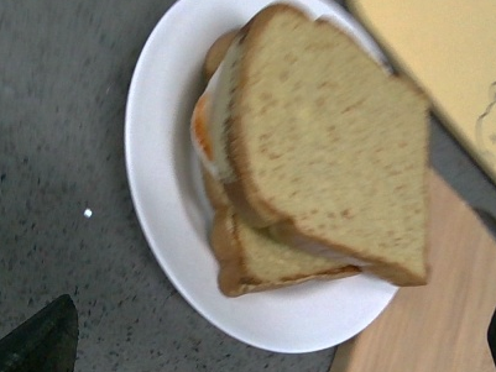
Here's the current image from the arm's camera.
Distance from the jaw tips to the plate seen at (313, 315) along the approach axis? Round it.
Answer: 12 centimeters
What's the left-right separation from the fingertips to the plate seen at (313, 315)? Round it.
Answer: Right: 3 centimeters
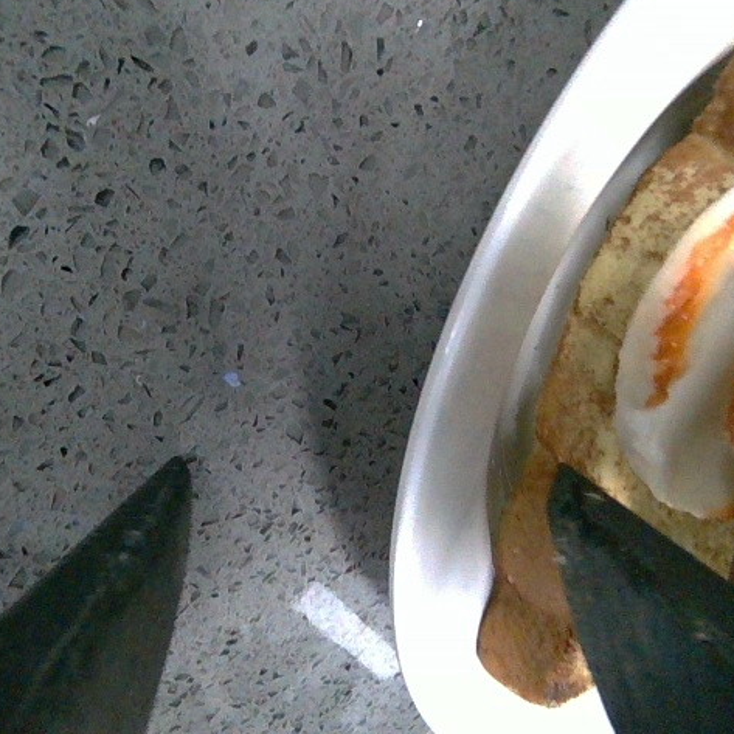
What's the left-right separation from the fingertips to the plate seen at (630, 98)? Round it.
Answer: Right: 3 centimeters
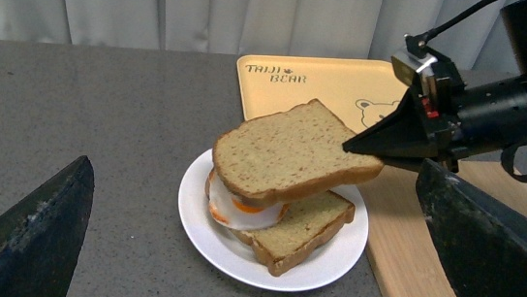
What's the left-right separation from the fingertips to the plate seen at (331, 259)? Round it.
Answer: Right: 10 centimeters
